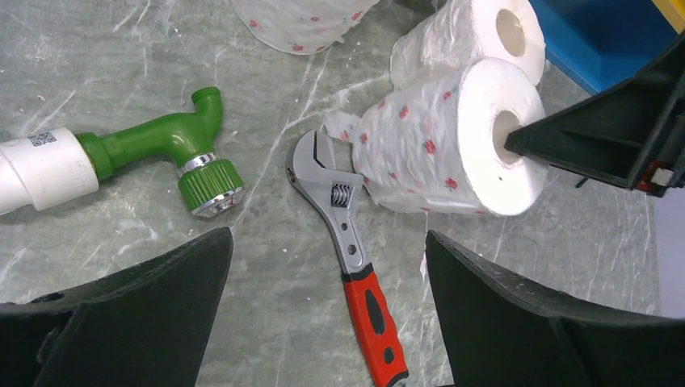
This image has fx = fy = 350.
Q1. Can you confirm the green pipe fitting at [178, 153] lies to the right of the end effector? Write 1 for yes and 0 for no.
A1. 0

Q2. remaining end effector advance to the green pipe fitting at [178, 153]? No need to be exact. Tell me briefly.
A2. I'd say 8 centimeters.

